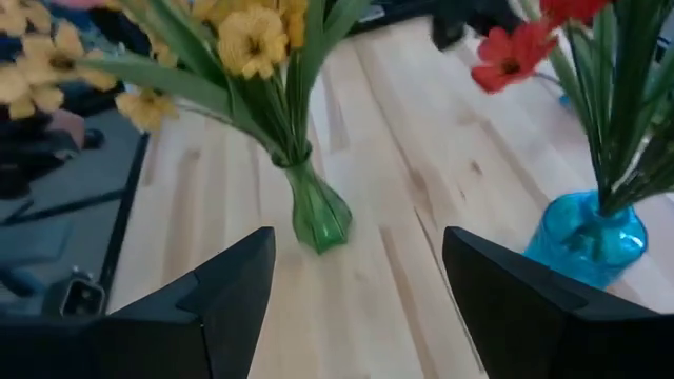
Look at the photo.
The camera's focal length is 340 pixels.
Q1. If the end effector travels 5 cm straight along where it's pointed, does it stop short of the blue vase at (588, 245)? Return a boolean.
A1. True

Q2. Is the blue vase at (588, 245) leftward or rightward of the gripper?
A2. Right.

